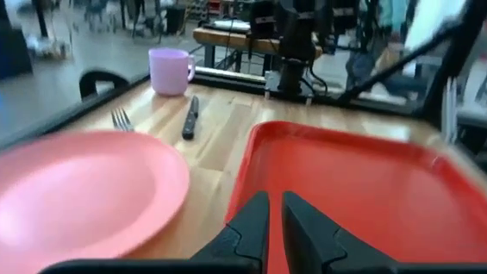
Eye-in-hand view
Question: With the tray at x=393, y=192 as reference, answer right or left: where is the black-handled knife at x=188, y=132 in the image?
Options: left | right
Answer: left

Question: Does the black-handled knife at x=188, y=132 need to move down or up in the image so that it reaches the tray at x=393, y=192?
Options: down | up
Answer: down

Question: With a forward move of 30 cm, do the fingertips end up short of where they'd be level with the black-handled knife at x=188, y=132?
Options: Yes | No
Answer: Yes

